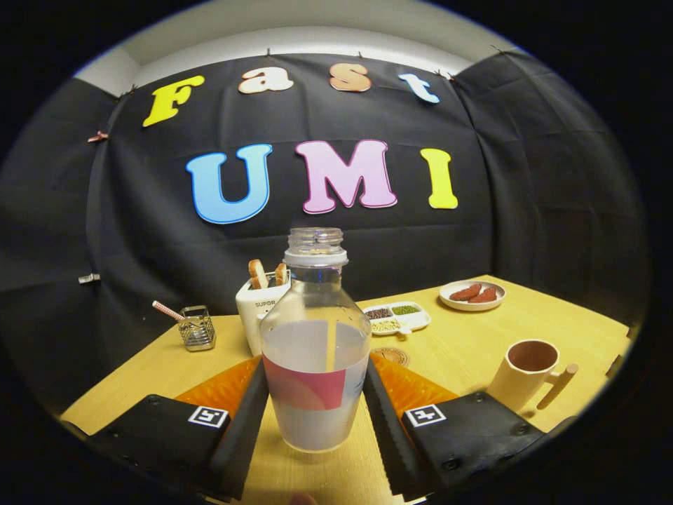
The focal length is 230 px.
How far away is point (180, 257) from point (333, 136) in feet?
2.438

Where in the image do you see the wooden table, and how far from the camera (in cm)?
(461, 344), 38.1 cm

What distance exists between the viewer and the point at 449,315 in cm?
51.0

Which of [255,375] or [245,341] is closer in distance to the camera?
[255,375]

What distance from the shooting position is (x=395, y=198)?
0.831 metres

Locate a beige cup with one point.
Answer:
(524,373)

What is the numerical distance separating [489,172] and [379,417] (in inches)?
52.44

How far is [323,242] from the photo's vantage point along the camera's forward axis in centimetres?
10.8

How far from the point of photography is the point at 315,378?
95mm

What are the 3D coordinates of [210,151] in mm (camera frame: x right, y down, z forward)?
(-443, -423, 662)

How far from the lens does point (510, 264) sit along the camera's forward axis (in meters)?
0.932

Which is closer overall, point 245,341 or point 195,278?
point 245,341

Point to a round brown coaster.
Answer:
(390, 357)

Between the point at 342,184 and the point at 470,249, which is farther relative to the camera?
the point at 470,249

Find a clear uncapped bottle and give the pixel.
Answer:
(315,344)

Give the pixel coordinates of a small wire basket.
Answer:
[196,327]

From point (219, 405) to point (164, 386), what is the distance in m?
0.415

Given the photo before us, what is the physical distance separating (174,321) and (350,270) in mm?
692

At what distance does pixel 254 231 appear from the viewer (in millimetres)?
720

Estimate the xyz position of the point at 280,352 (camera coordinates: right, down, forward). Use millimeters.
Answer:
(-27, 56, 100)

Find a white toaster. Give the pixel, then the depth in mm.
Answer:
(259, 308), 377 mm

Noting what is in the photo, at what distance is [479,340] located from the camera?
376 millimetres

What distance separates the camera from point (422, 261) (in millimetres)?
879
